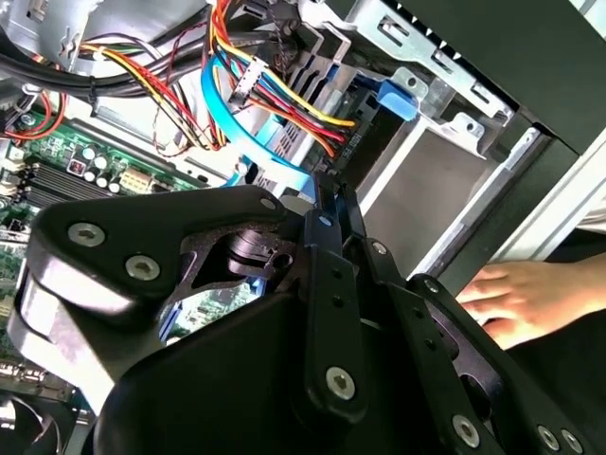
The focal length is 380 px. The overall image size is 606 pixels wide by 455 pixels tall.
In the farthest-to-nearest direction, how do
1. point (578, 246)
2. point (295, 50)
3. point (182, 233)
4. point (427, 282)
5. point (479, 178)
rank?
point (578, 246), point (295, 50), point (479, 178), point (427, 282), point (182, 233)

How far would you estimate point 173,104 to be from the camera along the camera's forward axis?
0.218 meters

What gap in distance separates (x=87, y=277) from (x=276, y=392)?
0.127 feet

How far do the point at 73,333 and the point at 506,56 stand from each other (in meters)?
0.162

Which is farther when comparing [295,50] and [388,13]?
[295,50]

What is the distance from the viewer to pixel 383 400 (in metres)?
0.074

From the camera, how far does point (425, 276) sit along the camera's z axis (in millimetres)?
127

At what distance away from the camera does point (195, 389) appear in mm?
60

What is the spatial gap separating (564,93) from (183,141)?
0.234 meters

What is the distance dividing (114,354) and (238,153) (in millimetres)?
255

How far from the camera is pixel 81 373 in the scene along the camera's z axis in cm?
6.8

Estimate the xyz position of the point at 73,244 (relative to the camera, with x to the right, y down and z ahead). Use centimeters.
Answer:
(-4.1, 0.3, 6.7)

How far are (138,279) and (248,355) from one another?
0.97 inches

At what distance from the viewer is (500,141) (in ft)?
0.529

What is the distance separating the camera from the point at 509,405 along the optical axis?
8.7cm

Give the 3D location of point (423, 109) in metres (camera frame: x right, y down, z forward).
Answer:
(0.054, -0.051, 0.164)

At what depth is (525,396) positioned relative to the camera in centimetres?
8.8

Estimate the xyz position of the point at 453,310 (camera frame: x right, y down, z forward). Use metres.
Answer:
(0.046, 0.026, 0.114)

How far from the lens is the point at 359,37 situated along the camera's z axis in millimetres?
157

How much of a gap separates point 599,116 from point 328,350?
16.7 cm

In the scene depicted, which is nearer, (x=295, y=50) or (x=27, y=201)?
(x=295, y=50)

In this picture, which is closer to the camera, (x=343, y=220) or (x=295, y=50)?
(x=343, y=220)

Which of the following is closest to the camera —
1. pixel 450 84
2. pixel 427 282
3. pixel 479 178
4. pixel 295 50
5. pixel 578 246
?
pixel 427 282
